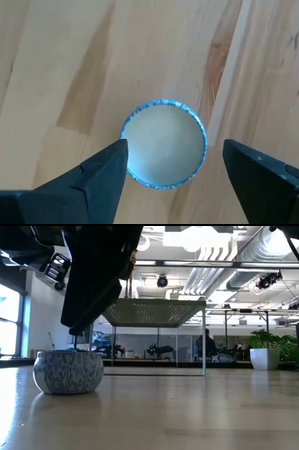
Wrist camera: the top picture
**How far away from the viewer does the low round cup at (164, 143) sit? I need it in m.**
0.137

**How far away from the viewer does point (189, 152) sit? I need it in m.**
0.133

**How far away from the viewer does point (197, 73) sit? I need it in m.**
0.164

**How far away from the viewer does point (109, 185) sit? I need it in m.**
0.078

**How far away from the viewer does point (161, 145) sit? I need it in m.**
0.137

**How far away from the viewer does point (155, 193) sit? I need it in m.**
0.168

